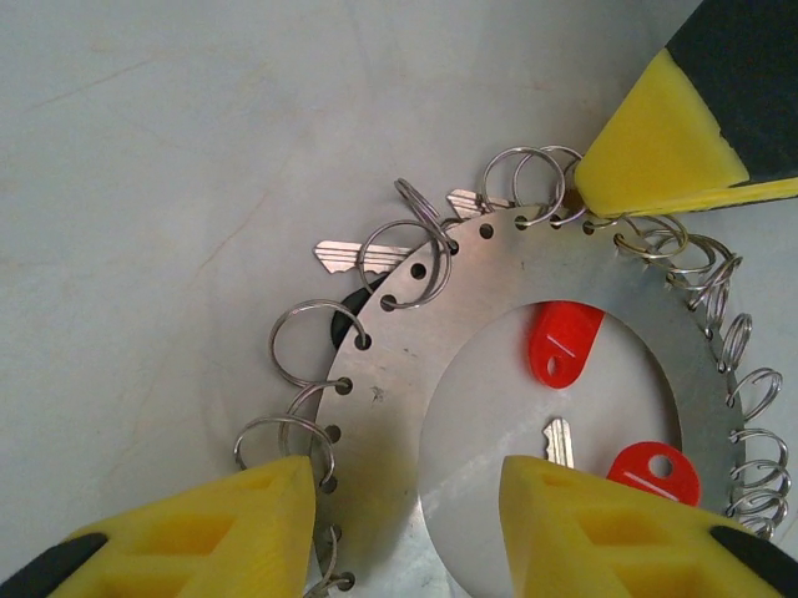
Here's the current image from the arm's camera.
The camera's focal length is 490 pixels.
- Can you confirm the jaws are lined up with the silver key at x=353, y=256 to within 50 mm?
- Yes
- For alignment with the bare key blade at x=559, y=442, what lateral step should the arm take?
- 45 mm to the right
- if the hand moves 30 mm straight ahead, does it still fall short of the silver key at x=353, y=256
- Yes
- How far ahead of the fingertips is the bare key blade at x=559, y=442, measured along the gripper's pointing direction?
- 41 mm
